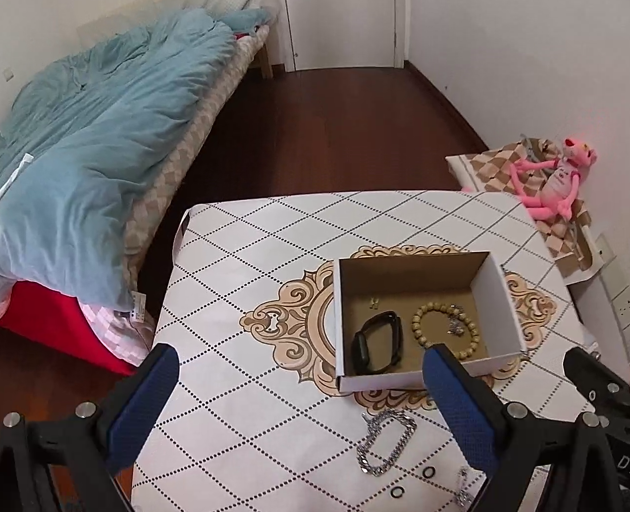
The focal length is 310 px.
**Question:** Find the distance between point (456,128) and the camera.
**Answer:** Roughly 1.398m.

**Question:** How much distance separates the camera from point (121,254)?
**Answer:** Roughly 0.382m.

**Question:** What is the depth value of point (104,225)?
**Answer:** Roughly 0.349m.

